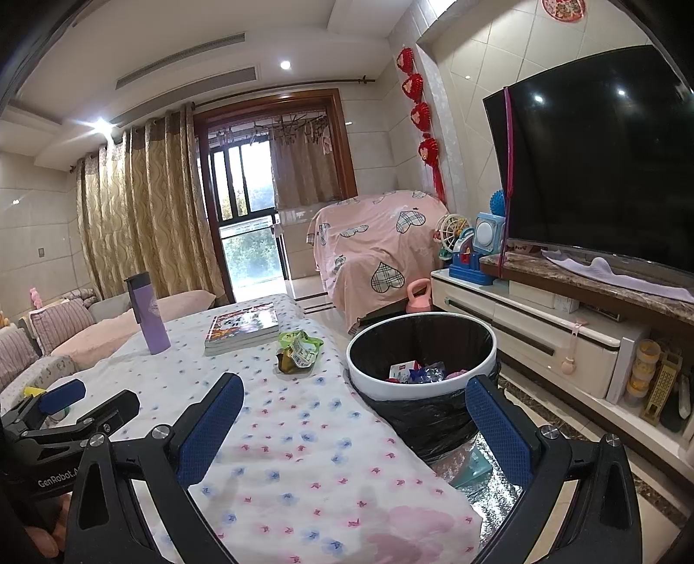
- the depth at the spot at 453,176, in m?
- 1.482 metres
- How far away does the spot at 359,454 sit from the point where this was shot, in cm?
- 21.3 centimetres
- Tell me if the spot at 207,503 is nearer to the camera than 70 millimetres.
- no
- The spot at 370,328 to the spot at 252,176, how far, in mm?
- 3888 millimetres
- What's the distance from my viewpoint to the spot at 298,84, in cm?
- 198.9 centimetres
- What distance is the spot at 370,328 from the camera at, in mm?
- 414 millimetres
